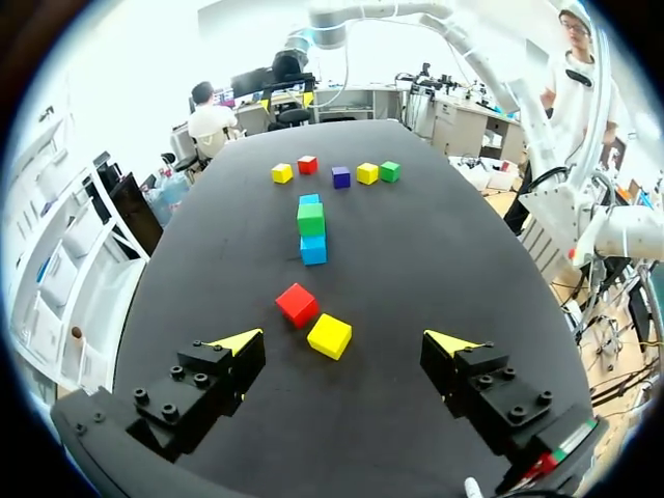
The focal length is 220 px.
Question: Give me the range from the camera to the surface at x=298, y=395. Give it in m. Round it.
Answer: It's roughly 0.18 m from the lens.

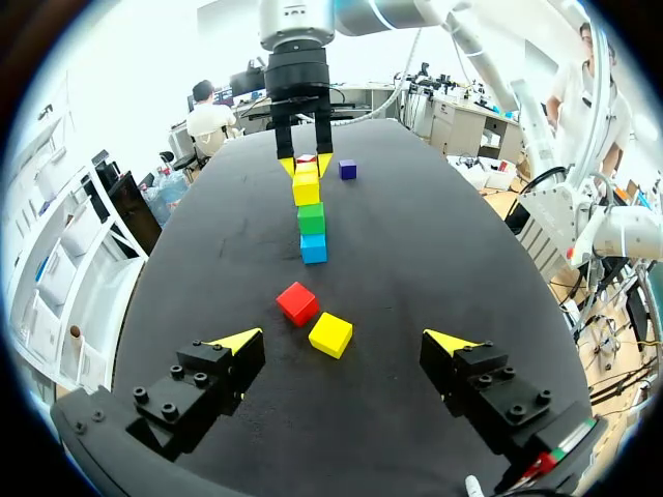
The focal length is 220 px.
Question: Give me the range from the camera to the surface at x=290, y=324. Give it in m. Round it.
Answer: It's roughly 0.23 m from the lens.

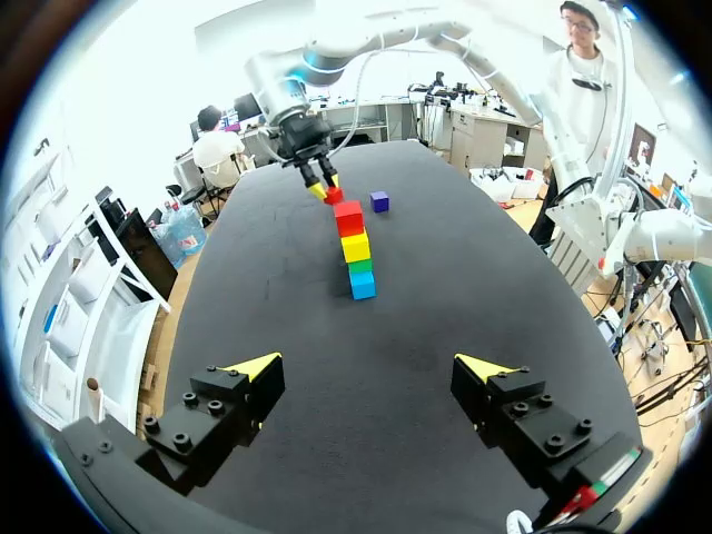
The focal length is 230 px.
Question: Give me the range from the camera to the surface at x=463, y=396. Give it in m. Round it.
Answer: It's roughly 0.09 m from the lens.

